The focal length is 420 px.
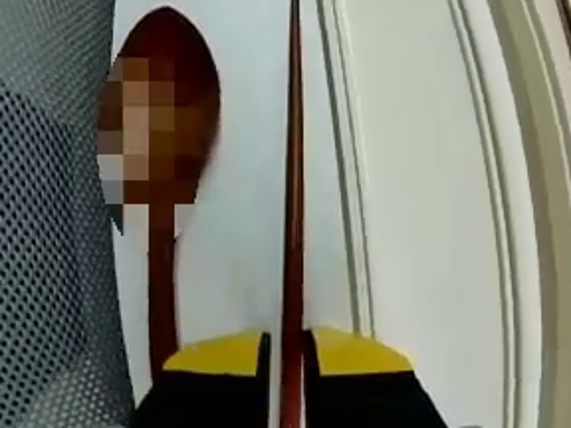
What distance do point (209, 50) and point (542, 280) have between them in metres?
0.142

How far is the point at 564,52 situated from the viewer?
0.426 ft

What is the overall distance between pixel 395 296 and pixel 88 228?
0.116 m

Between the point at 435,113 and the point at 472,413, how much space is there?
4.22 inches

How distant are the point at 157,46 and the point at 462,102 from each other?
108mm

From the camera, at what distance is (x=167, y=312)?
130 millimetres

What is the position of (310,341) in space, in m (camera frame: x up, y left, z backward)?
(-0.034, -0.007, -0.108)

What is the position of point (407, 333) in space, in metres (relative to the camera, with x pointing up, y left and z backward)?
(-0.040, -0.039, -0.130)

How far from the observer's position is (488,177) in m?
0.133

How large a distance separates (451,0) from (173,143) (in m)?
0.119

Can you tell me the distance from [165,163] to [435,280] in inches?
3.74

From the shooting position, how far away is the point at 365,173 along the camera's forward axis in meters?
0.135

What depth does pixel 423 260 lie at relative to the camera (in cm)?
13.2

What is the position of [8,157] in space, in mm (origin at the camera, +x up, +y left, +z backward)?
(17, 99, -127)

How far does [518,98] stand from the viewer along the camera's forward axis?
0.135m

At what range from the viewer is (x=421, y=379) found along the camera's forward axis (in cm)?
12.8

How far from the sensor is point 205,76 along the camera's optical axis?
0.131m

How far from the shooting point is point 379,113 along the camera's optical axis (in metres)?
0.137
